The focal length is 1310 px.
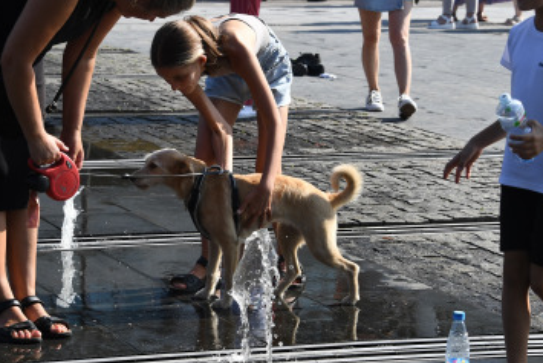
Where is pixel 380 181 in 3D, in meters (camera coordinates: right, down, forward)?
(0.72, 0.00, 8.68)

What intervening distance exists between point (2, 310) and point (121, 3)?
135 centimetres

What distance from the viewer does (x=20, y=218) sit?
548 cm

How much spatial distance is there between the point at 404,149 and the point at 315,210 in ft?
13.1

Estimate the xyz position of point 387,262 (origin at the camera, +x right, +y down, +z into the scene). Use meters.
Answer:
(0.60, 0.42, 6.80)

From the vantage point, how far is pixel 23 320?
536 cm

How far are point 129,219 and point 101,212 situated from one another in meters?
0.22

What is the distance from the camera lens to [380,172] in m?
8.95

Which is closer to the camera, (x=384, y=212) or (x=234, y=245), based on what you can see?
(x=234, y=245)

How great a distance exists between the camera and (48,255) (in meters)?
6.76

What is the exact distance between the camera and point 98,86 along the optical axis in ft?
40.6

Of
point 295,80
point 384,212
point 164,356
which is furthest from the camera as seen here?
point 295,80

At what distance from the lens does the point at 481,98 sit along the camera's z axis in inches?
471

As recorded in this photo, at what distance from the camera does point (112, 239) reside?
7.08 metres

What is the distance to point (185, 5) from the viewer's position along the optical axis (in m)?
5.03

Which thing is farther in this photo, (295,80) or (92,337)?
(295,80)

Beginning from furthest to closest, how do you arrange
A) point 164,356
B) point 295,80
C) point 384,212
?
point 295,80 > point 384,212 > point 164,356

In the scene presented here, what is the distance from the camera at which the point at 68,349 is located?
5.31 metres

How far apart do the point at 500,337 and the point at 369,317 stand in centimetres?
60

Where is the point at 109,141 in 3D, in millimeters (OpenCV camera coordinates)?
(-1211, -297, 9806)

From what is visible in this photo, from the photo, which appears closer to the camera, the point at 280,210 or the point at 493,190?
the point at 280,210

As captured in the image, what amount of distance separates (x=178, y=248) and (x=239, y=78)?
4.06 feet

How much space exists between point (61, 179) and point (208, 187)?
0.86m
